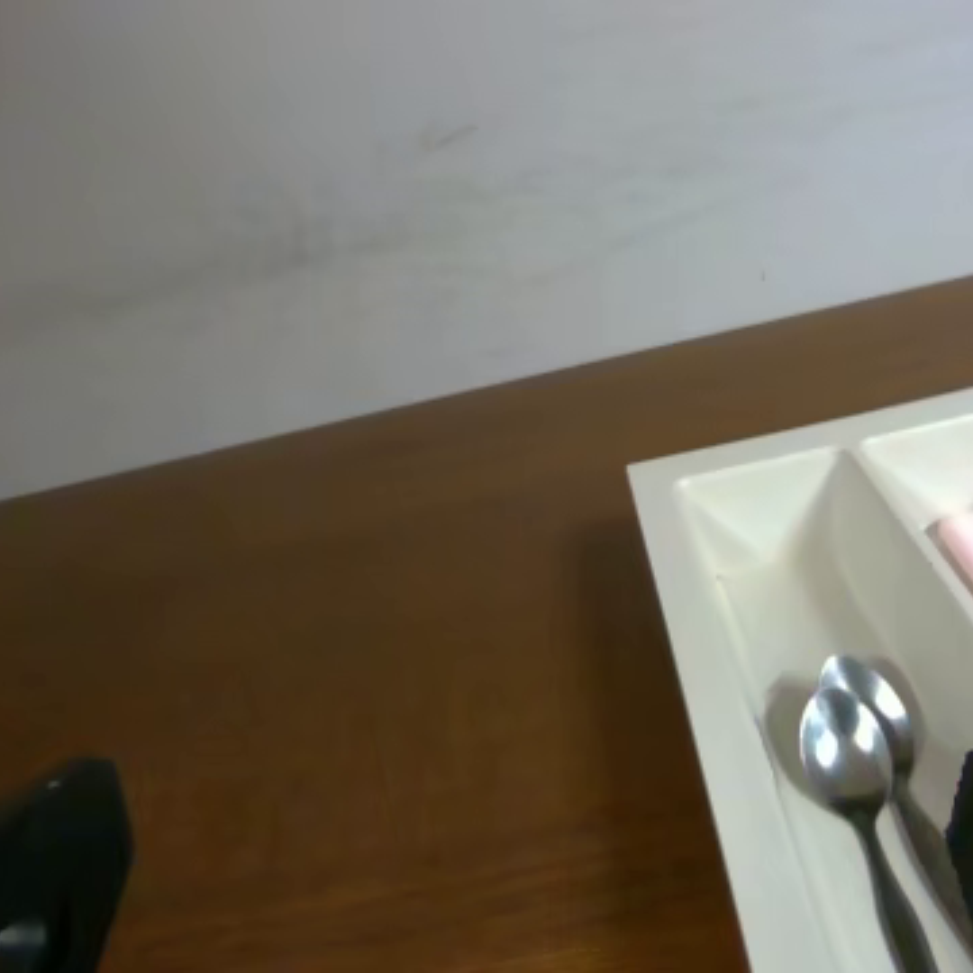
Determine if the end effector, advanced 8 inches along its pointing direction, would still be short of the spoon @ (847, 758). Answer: no
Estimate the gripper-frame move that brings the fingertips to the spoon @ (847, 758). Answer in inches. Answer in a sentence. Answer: Go 3.7 inches to the right, 4.8 inches down and 5.4 inches forward.
